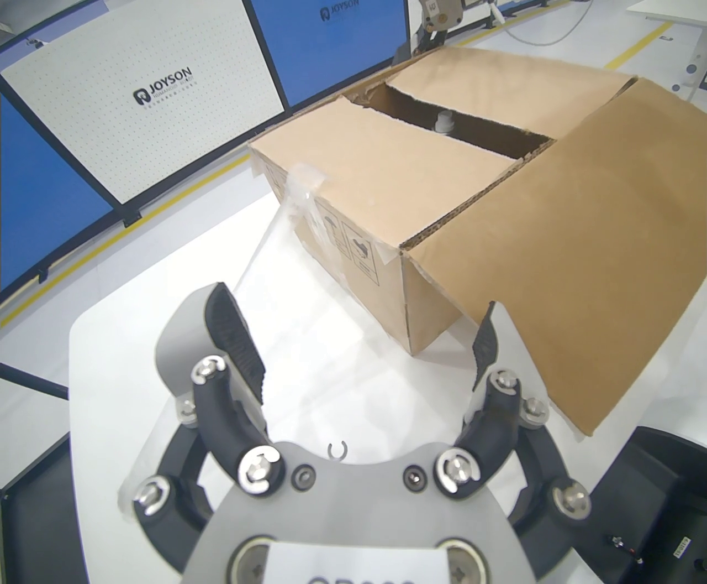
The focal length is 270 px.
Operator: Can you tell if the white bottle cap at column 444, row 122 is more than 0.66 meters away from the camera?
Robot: No
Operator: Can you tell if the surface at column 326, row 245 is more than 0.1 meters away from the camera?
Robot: Yes
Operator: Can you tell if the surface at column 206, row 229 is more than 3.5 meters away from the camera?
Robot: No
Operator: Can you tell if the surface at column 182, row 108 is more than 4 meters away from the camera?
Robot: No
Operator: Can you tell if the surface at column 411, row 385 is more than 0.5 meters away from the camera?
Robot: No
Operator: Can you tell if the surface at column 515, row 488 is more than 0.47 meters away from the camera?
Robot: No
